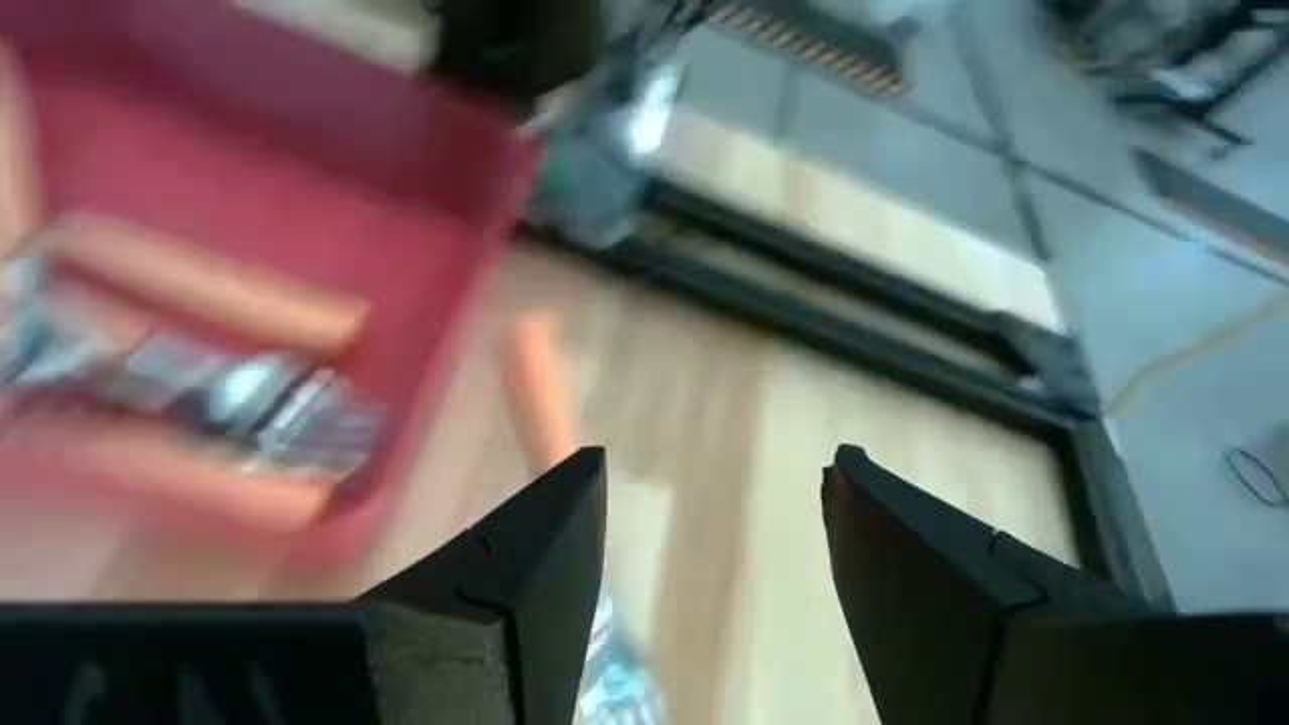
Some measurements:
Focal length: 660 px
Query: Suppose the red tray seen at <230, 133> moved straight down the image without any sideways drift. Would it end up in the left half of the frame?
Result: yes
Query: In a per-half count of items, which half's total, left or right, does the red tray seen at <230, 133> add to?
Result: left
